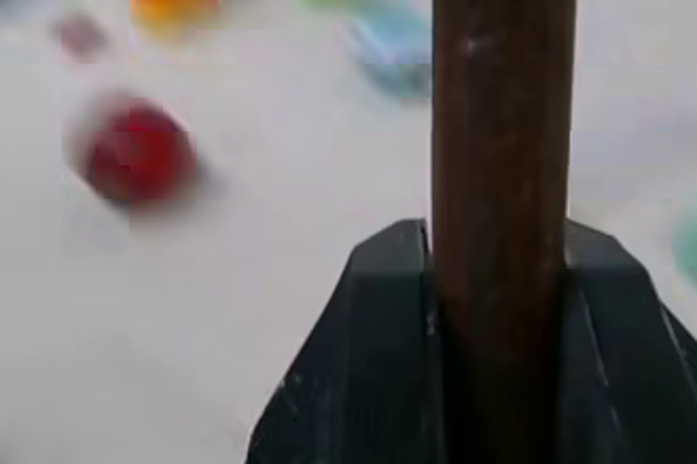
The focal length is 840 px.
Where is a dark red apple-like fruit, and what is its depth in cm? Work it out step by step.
Position in the image: (138, 159)
Opposite edges: (99, 194), (172, 121)
Size in pixels = √((172 - 99)² + (194 - 121)²) = 103 px
Real size ≈ 5.1 cm
Depth = focal length · real size / size in pixels = 840 · 5.1 / 103 = 41.6 cm
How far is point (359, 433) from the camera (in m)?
0.062
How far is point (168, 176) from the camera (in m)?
0.413
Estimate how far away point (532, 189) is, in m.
0.073
